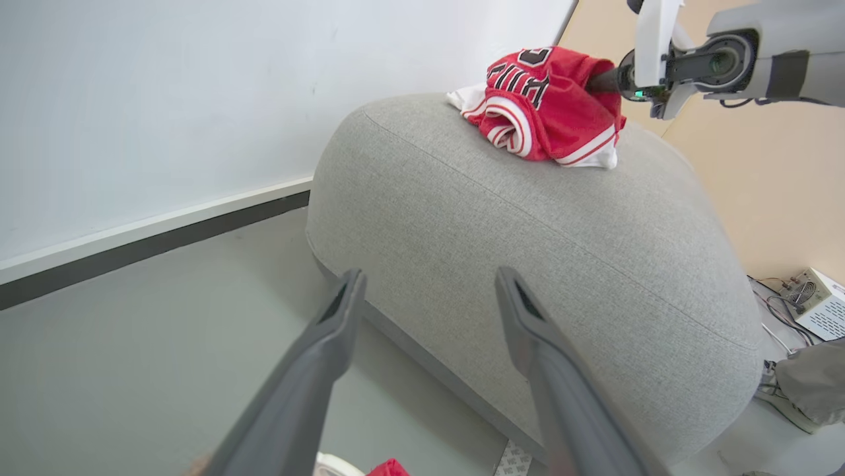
Q1. What distance separates the red garment from the camera? (in mm) A rough figure will do.
A1. 337 millimeters

Q2. Would the red garment make it through a 80 millimeters-wide passage? Write 1 for yes and 0 for no.
A2. 0

Q3. Between the red garment and the seat, what's the distance? (in mm) A rough figure will do.
A3. 145 millimeters

Q4. How much distance separates the camera from the seat? (in mm) A rough figure will do.
A4. 318 millimeters

Q5. How far does the red garment extend at its longest? (in mm) A rough figure will do.
A5. 197 millimeters

